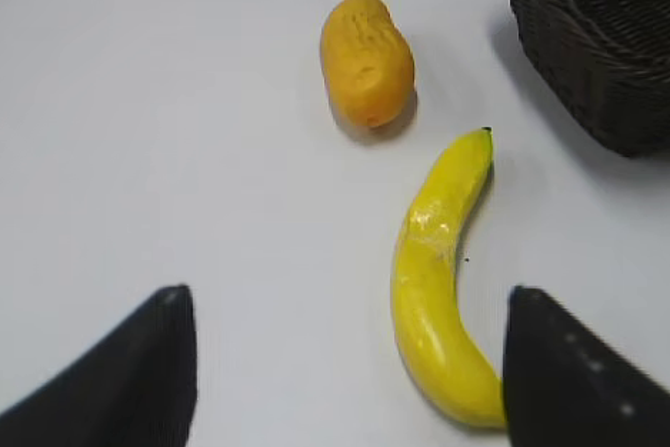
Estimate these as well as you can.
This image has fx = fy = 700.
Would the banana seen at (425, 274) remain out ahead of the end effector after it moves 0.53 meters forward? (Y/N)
N.
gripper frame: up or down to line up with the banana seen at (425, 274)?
Down.
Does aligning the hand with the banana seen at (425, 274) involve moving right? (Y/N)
Y.
